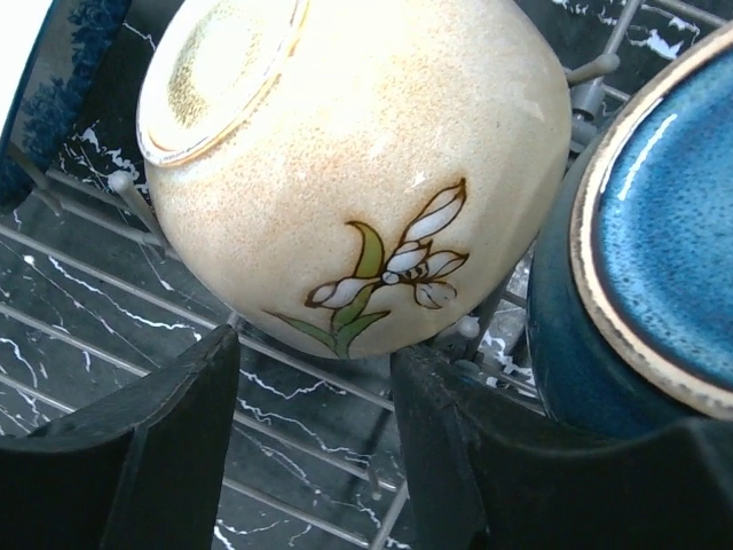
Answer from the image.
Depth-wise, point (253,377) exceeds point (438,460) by 5.5 inches.
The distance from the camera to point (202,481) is 3.7 inches.
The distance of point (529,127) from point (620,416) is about 2.3 inches.
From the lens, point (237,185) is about 4.0 inches away.
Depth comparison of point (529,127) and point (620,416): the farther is point (529,127).
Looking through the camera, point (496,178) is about 4.0 inches away.
